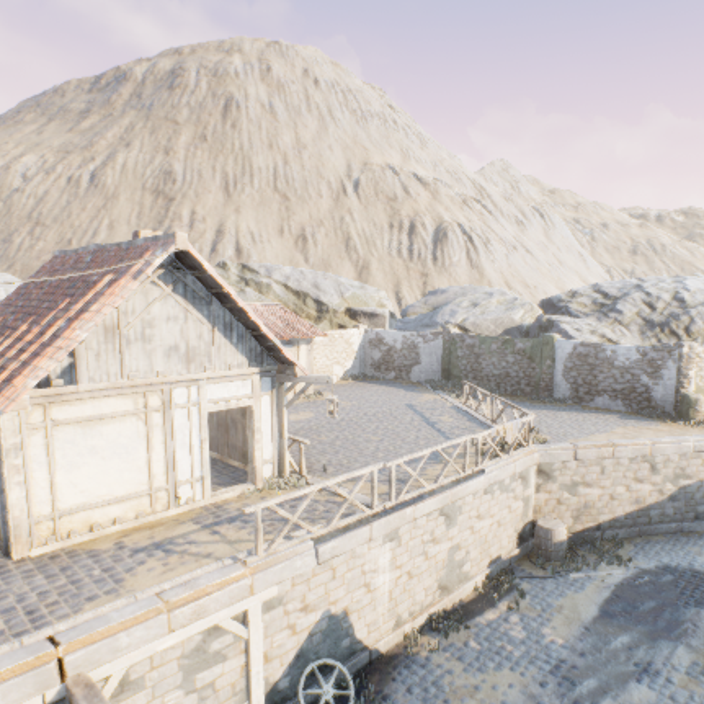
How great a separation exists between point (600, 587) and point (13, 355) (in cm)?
1546

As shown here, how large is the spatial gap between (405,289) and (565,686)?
149ft

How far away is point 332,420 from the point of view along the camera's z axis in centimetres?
2105

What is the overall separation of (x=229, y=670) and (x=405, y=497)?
4998 millimetres

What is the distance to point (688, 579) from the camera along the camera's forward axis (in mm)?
14162

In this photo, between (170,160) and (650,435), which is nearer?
(650,435)

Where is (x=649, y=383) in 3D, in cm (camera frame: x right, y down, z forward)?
(1291, 135, 2121)

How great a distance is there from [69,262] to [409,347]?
769 inches

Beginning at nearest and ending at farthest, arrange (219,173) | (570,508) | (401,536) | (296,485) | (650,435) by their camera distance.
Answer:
(401,536) < (296,485) < (570,508) < (650,435) < (219,173)

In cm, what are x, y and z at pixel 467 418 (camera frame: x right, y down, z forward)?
(484, 278, 2099)

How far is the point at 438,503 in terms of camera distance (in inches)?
501

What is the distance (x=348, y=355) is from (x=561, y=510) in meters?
17.7

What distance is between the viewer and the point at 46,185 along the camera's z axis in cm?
6534

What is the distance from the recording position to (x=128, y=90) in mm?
85293

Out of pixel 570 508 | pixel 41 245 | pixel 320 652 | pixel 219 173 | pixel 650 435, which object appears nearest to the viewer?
pixel 320 652

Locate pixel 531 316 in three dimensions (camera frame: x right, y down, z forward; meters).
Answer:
(10.98, -2.15, 30.70)

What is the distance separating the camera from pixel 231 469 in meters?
15.2

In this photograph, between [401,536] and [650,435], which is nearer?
[401,536]

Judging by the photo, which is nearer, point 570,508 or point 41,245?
point 570,508

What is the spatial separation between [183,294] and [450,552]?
913 cm

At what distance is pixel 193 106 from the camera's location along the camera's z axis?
76898mm

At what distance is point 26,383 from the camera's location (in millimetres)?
9382

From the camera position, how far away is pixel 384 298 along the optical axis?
38.9m
